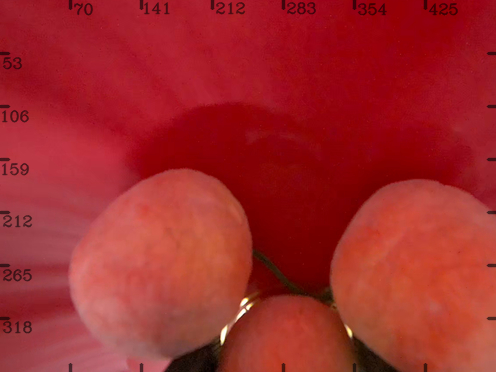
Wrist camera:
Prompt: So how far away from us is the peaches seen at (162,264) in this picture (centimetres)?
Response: Approximately 6.1 centimeters.

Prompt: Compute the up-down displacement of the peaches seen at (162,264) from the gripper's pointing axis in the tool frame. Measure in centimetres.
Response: Just 4.4 centimeters up.

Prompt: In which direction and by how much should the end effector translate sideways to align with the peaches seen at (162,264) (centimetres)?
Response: Probably 2.6 centimeters to the left.

